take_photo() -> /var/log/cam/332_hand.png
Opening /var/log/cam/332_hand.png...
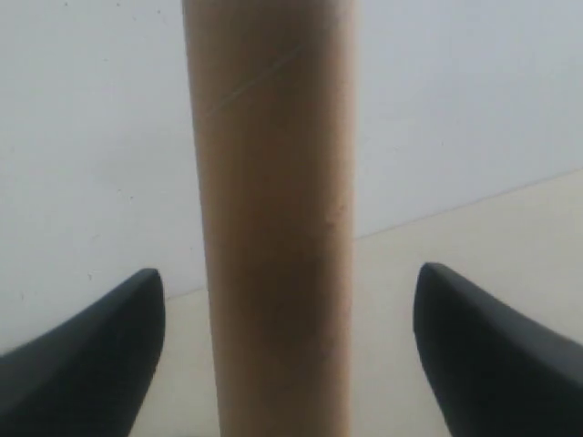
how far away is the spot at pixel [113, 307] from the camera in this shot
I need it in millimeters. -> 91
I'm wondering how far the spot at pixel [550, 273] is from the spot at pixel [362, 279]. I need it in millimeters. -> 187
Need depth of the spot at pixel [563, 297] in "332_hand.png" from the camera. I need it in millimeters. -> 418
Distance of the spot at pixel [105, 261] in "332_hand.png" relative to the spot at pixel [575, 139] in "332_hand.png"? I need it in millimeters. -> 625
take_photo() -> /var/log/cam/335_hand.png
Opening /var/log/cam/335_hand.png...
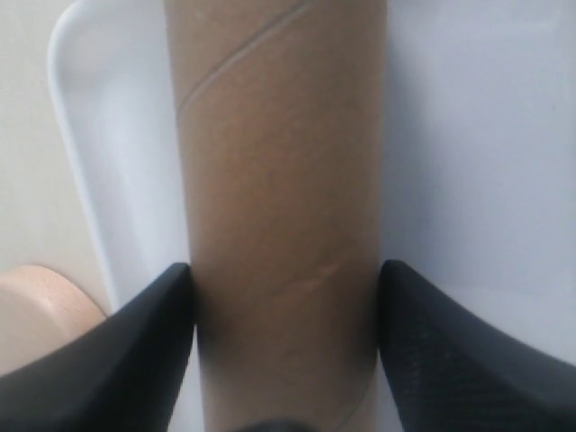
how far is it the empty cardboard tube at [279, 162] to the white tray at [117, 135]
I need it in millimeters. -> 110
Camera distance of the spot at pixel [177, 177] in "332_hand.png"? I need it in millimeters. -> 414
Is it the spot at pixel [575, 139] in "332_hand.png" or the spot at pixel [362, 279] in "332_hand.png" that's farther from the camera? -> spot at pixel [575, 139] in "332_hand.png"
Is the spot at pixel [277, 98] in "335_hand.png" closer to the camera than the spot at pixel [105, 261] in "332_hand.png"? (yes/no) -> Yes.
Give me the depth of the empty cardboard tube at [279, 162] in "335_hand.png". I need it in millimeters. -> 92
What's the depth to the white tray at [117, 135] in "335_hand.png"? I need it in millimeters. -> 178
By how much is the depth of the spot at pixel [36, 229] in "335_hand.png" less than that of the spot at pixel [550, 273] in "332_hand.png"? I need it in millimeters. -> 228
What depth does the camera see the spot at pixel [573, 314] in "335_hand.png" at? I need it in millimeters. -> 122
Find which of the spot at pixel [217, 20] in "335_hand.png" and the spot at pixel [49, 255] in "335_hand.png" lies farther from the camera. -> spot at pixel [49, 255] in "335_hand.png"
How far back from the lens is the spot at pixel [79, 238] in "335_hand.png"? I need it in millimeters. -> 209
